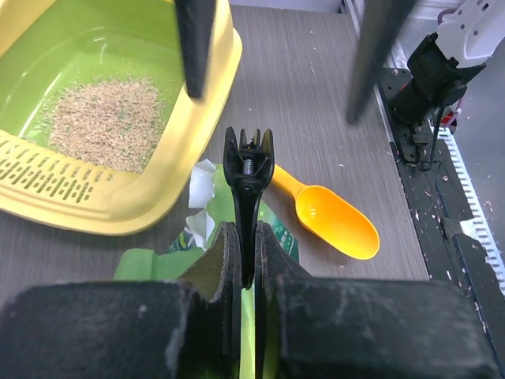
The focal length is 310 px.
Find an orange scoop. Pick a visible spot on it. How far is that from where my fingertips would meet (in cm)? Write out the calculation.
Where the fingertips would meet: at (246, 229), depth ≈ 14.9 cm
Orange scoop: at (323, 212), depth ≈ 42.7 cm
Forward = object depth − fingertip depth = 42.7 − 14.9 = 27.8 cm
Right of the fingertips ≈ 10.1 cm
Down from the fingertips ≈ 1.1 cm
Total distance = √(forward² + right² + down²) = √(27.8² + 10.1² + 1.1²) = 29.6 cm
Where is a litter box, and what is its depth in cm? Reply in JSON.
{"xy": [57, 43], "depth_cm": 45.3}
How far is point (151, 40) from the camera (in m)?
0.509
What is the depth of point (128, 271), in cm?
19.0
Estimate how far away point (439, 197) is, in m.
0.493
